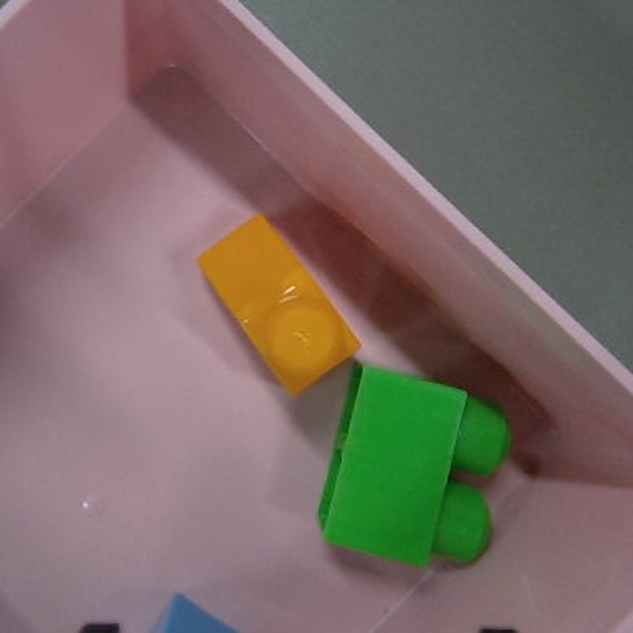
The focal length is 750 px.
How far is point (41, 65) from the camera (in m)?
0.25
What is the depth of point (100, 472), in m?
0.31
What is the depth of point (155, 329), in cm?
31.0
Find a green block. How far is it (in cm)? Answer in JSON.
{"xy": [409, 432], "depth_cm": 26.6}
